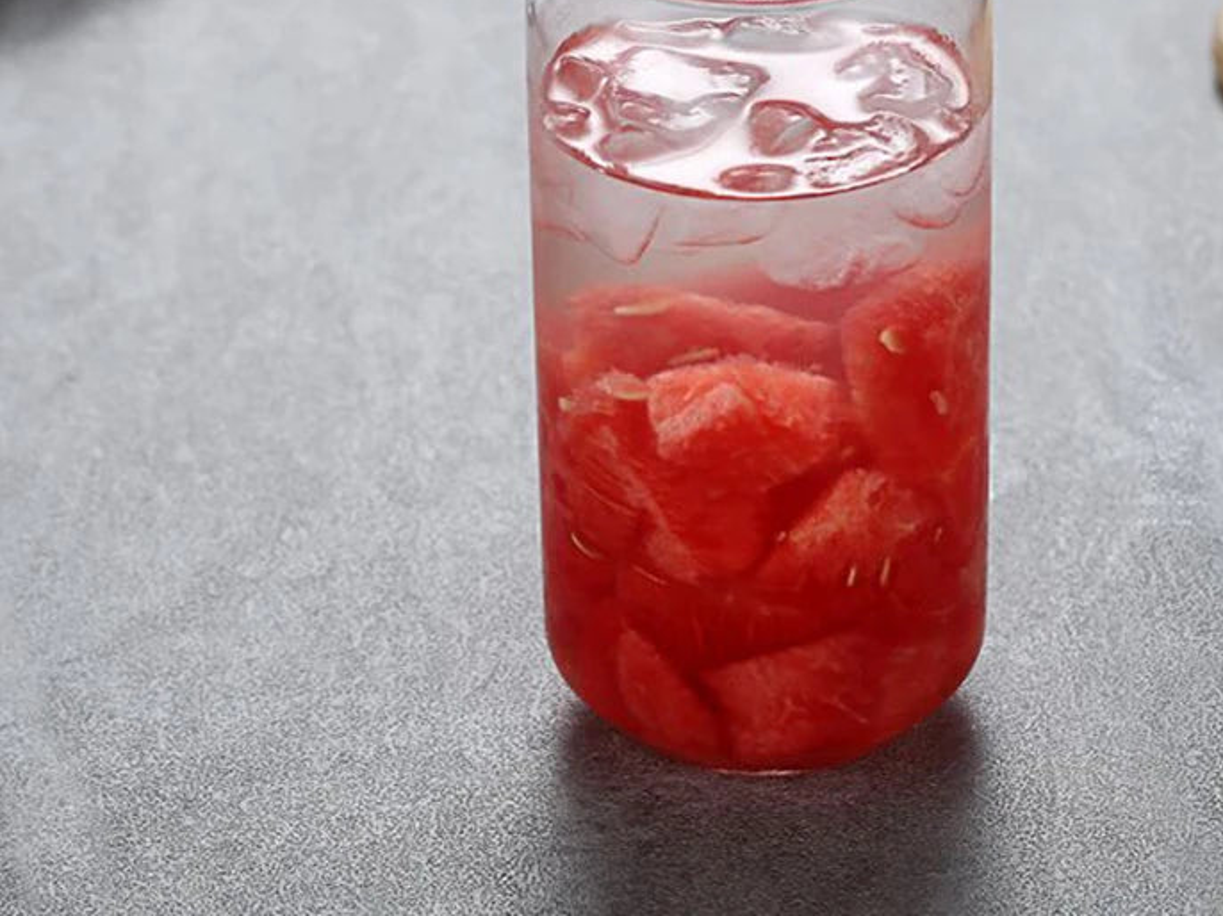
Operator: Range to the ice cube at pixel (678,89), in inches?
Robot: 26.3 inches
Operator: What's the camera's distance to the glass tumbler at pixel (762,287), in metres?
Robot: 0.662 metres
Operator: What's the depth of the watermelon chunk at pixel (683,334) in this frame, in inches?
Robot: 26.3 inches
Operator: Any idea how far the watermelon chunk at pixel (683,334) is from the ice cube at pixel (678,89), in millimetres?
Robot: 38 millimetres
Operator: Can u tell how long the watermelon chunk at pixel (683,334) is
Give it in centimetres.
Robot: 4.2 centimetres
